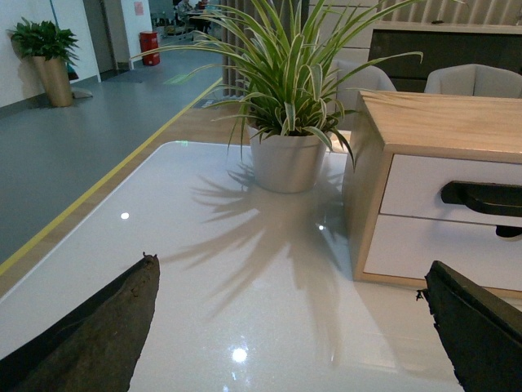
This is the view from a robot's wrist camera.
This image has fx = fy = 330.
Operator: left or right for the handle at pixel (x=485, y=196)
Robot: right
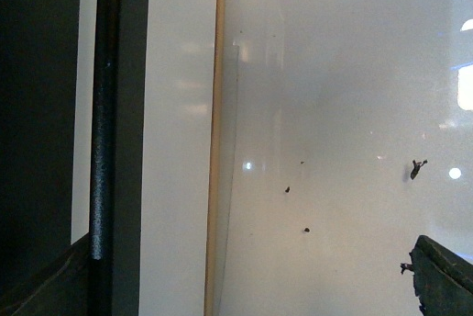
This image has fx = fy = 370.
Operator: left or right for the handle at pixel (x=111, y=127)
Robot: left
